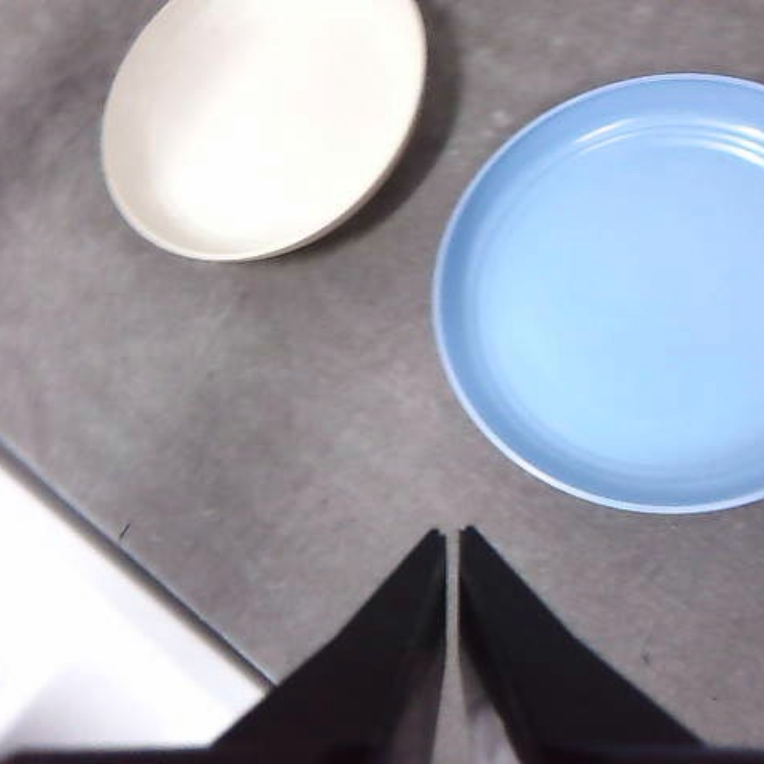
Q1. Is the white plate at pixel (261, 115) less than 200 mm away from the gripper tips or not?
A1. no

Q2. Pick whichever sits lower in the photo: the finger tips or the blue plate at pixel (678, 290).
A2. the finger tips

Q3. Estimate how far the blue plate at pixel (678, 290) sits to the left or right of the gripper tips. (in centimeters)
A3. right 10.4 cm

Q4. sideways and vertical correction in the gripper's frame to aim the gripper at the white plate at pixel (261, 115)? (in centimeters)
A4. left 11.0 cm / up 6.4 cm

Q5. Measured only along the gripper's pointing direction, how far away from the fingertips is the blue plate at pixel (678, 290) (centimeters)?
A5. 21.3 cm

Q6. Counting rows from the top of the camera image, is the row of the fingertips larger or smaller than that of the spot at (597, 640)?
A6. smaller

